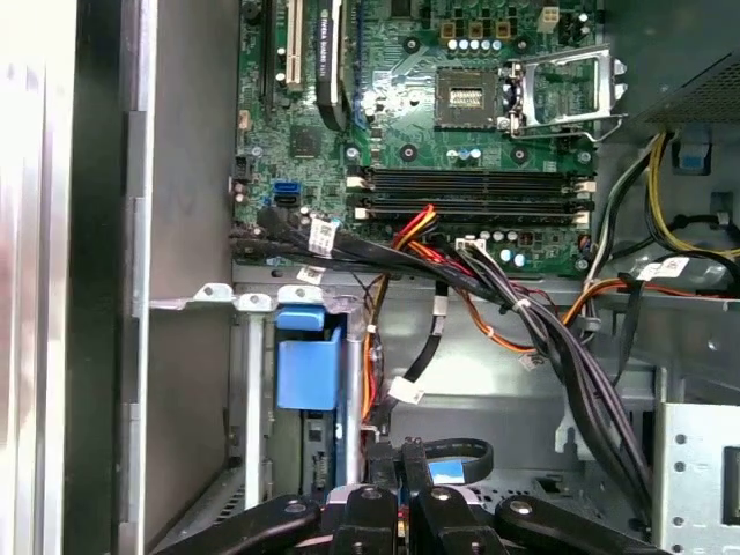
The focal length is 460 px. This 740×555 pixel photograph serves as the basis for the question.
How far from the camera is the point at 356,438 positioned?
188 mm

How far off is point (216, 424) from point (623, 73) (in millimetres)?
341

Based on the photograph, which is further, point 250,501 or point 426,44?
point 426,44

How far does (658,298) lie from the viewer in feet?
0.717

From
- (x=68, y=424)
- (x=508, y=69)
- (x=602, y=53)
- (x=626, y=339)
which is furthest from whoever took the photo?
(x=508, y=69)

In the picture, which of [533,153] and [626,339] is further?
[533,153]

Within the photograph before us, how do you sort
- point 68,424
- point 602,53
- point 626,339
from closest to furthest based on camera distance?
point 68,424
point 626,339
point 602,53

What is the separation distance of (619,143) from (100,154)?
31.3cm

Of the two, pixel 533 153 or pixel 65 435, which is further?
pixel 533 153

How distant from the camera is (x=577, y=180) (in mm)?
296

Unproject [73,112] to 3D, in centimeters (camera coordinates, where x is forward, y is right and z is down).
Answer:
(16.3, -10.6, -6.1)

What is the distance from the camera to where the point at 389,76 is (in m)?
0.313

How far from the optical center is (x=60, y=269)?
13.53 inches

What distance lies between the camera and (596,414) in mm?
206

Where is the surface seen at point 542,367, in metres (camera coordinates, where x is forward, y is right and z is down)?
(0.325, 0.124, 0.060)

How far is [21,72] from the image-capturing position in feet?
1.131

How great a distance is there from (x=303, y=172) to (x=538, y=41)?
0.182m

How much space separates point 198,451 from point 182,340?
7.0cm

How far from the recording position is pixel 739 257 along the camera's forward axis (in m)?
0.267

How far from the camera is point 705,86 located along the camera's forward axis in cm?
22.6

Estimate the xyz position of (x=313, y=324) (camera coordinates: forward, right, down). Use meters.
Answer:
(0.172, -0.020, 0.016)

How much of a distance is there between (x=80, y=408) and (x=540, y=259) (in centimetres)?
27.0

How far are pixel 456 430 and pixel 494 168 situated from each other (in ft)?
0.609
